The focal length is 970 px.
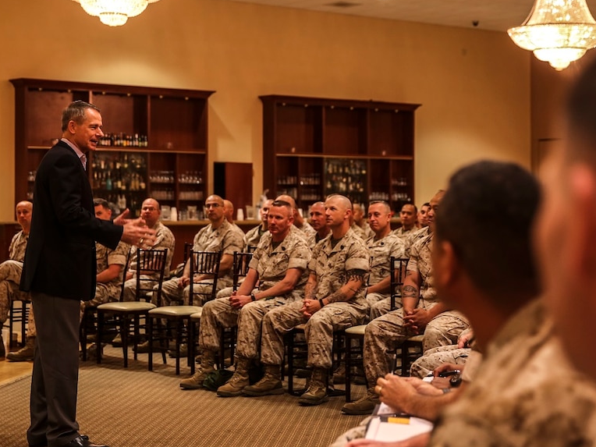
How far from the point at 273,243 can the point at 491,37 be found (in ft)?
38.7

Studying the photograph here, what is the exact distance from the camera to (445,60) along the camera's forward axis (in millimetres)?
17093

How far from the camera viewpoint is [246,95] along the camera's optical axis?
15.0 metres

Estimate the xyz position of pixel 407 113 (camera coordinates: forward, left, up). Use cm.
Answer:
(1639, -185, 186)

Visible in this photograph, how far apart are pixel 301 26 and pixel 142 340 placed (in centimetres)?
822

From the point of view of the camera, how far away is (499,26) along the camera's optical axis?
1730cm

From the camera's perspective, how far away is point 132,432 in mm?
5426

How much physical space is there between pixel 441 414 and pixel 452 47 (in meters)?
16.5

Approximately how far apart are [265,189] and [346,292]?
28.6 feet

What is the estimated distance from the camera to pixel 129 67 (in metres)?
14.0

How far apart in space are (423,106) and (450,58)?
108cm

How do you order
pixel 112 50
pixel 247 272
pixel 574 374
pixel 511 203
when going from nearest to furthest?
1. pixel 574 374
2. pixel 511 203
3. pixel 247 272
4. pixel 112 50

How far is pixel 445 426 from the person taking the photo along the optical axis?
1169mm

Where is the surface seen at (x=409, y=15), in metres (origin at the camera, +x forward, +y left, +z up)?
(16.07, -1.85, 3.45)

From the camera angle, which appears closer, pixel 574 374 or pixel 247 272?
pixel 574 374

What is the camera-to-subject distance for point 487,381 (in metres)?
1.23

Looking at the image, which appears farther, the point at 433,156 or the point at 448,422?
the point at 433,156

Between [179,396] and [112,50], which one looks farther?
[112,50]

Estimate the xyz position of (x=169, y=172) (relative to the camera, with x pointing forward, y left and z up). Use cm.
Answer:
(1417, 187, 74)

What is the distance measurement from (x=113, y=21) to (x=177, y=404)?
4.33 metres

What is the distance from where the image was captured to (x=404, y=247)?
7.46 metres

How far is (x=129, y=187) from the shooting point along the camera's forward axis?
1372 cm

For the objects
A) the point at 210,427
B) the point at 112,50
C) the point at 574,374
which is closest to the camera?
the point at 574,374
